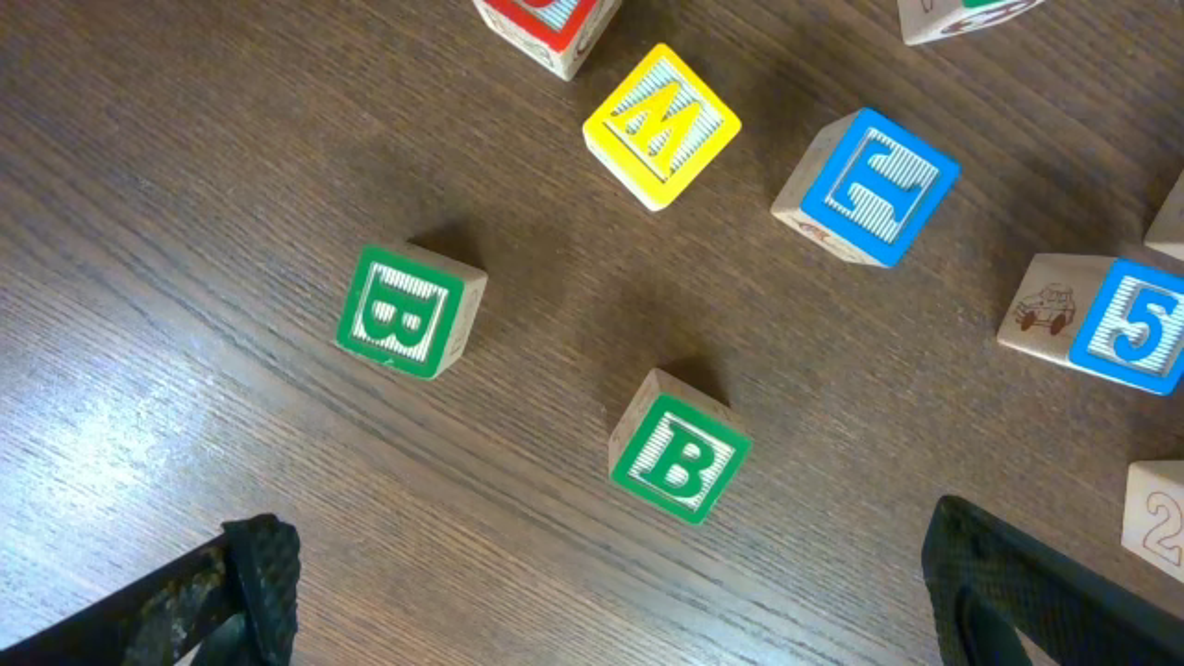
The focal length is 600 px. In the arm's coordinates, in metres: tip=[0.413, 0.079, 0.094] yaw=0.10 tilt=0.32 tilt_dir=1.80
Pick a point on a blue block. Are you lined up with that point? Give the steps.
Blue block: pixel (1129, 345)
Spot straight below the gripper: (603, 394)
Gap right in the picture ≈ 0.139 m
Gap up in the picture ≈ 0.024 m
Picture right, in the arm's axes = (cos(yaw), sin(yaw)) = (cos(0.10), sin(0.10)) = (0.995, 0.100)
Picture up, in the arm's axes = (-sin(yaw), cos(yaw)) = (-0.100, 0.995)
Move = gap right × picture right + gap up × picture up = 0.139 × (0.995, 0.100) + 0.024 × (-0.100, 0.995) = (0.136, 0.038) m
Goal = tip + move = (0.413, 0.079) + (0.136, 0.038) = (0.549, 0.117) m
Distance to move = √(0.136² + 0.038²) = 0.141 m
Lined up (within 0.02 m)? 0.141 ≥ 0.02, so no
